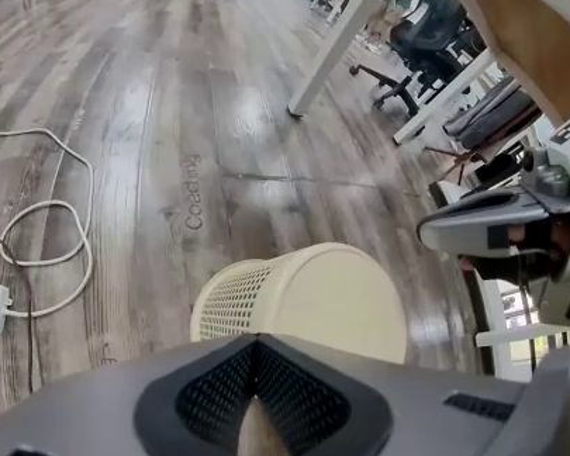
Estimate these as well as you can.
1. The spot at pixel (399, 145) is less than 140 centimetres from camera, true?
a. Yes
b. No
a.
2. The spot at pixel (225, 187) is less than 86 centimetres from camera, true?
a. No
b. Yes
b.
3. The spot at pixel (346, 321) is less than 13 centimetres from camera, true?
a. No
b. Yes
a.
